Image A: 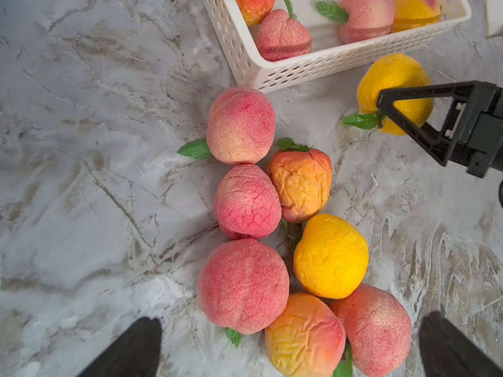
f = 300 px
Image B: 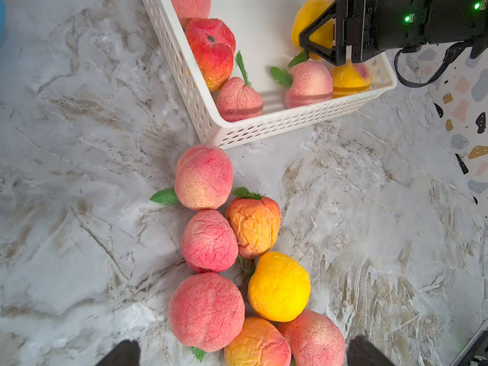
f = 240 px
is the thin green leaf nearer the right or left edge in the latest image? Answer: left
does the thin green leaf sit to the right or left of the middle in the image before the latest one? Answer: right
